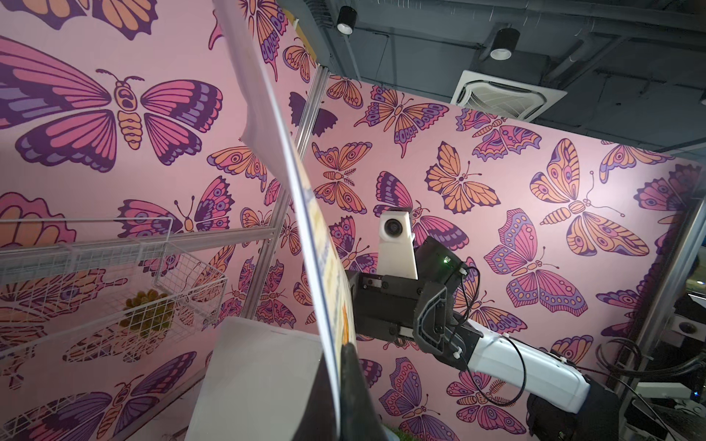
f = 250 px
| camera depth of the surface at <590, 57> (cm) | 195.8 |
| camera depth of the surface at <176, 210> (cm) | 50.6 |
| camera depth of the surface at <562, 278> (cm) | 64.7 |
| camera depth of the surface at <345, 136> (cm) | 81.8 |
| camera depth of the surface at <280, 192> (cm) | 84.5 |
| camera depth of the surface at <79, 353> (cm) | 41.2 |
